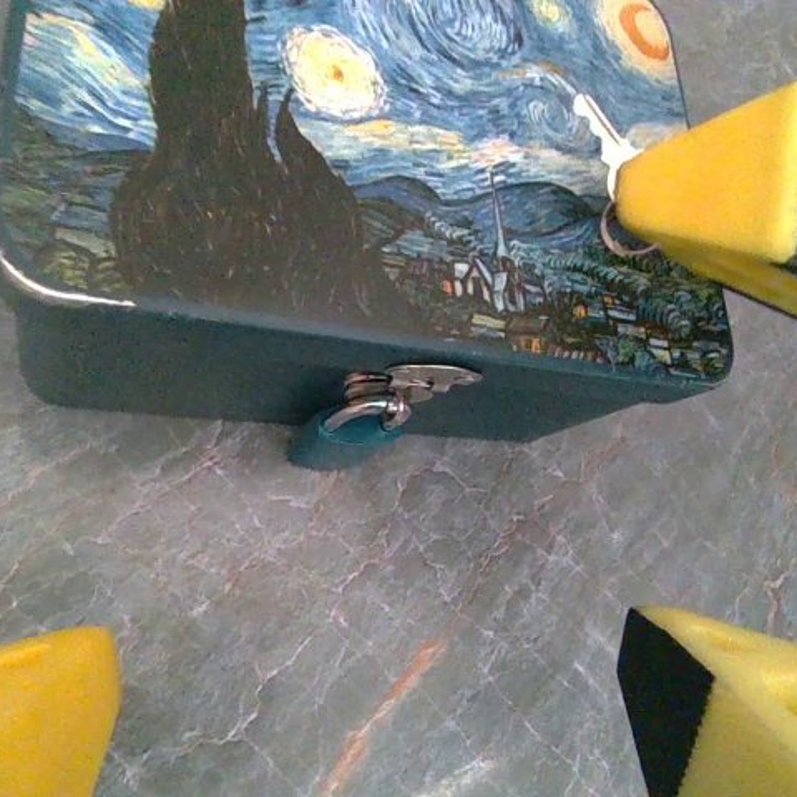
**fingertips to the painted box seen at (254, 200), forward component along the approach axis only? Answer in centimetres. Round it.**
6

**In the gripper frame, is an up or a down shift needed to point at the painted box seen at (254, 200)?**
up

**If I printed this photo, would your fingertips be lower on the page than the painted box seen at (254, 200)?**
yes

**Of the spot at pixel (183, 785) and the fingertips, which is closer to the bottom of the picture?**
the spot at pixel (183, 785)

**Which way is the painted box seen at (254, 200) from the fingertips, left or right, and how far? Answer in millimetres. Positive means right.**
-22

